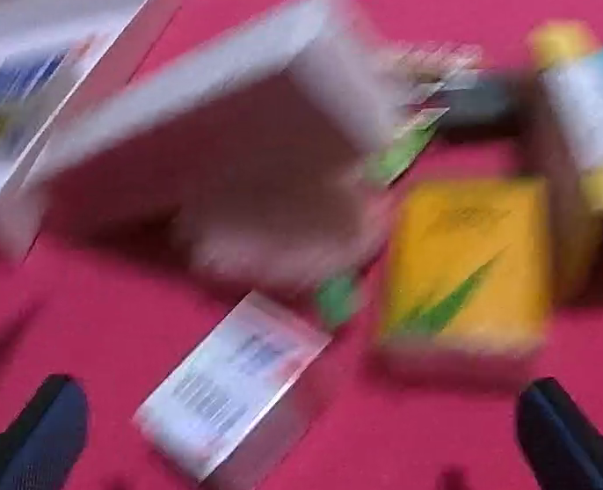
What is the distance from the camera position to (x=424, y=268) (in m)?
0.173

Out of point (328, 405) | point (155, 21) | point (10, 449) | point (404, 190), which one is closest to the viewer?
point (10, 449)

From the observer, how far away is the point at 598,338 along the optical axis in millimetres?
173

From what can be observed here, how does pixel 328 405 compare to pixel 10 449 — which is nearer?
pixel 10 449

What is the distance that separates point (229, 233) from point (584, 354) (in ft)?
0.441

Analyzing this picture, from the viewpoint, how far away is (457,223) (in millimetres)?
184

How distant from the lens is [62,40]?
0.436 meters

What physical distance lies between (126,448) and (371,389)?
8.9cm

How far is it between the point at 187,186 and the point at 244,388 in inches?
2.94

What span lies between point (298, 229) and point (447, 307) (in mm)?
57

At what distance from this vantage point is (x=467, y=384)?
170mm

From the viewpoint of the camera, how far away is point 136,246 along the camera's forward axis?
0.244 meters

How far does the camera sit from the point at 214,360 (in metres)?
0.156

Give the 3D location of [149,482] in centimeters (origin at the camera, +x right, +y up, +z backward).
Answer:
(-5.1, -8.0, -16.6)

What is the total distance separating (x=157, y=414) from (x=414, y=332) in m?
0.080

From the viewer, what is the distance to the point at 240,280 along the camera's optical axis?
0.197 meters

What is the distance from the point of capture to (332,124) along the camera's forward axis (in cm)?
14.1

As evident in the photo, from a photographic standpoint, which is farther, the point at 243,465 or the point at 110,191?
the point at 110,191

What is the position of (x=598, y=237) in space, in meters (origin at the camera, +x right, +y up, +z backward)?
(0.094, 0.002, -0.153)

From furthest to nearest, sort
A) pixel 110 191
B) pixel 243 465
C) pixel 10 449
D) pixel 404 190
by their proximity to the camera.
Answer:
1. pixel 404 190
2. pixel 110 191
3. pixel 243 465
4. pixel 10 449

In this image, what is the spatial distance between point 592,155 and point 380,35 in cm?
22.0

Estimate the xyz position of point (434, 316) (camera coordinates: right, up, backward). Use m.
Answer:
(0.040, -0.022, -0.161)

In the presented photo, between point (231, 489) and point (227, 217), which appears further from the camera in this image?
point (227, 217)
